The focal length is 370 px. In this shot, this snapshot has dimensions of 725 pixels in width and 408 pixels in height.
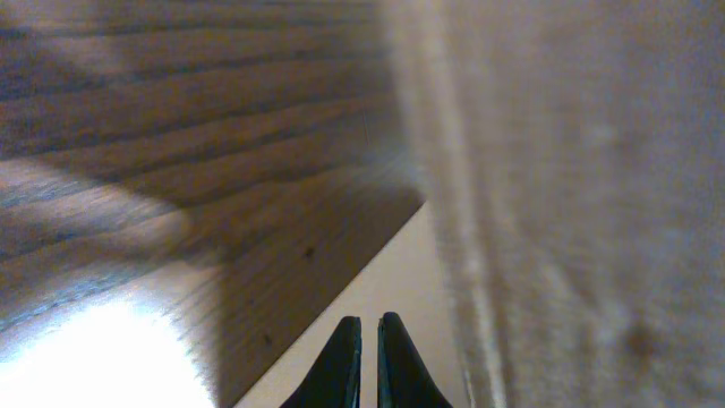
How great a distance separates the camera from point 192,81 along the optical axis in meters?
0.116

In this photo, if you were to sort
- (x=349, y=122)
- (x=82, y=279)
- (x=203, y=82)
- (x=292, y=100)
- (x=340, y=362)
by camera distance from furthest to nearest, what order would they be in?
(x=349, y=122) > (x=292, y=100) > (x=203, y=82) > (x=82, y=279) > (x=340, y=362)

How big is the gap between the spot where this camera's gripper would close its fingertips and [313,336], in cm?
7.8

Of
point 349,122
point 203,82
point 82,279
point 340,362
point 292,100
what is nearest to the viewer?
point 340,362

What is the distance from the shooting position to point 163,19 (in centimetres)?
10.8

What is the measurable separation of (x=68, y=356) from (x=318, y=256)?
9.4cm

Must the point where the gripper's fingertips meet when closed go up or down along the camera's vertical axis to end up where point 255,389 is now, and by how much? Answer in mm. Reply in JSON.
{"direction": "down", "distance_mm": 37}

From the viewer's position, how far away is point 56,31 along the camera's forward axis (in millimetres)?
87

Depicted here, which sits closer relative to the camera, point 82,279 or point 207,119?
point 82,279

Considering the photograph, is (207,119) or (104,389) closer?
(104,389)

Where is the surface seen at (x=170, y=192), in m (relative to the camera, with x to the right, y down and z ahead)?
(-0.059, -0.004, 0.111)

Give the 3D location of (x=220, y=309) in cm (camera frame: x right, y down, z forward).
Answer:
(-5.0, 3.6, 12.7)

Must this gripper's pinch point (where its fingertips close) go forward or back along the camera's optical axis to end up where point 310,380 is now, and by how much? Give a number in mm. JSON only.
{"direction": "back", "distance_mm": 33}

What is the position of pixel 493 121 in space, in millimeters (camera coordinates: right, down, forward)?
(64, -42, 185)

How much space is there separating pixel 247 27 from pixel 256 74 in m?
0.016

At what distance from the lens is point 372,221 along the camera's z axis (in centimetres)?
20.0

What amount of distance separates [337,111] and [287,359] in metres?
0.113

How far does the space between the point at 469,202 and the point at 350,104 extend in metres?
0.081

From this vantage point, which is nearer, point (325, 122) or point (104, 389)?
point (104, 389)

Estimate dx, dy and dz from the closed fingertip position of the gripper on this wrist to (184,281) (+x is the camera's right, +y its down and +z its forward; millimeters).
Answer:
(-56, -9, 20)

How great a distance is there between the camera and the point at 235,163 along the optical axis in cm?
13.0

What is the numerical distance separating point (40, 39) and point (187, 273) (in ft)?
0.233

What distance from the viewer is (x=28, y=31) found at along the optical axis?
0.084m

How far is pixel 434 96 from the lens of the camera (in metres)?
0.189

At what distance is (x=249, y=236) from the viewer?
13.6 centimetres

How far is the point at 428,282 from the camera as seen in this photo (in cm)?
22.0

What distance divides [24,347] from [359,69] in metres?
0.164
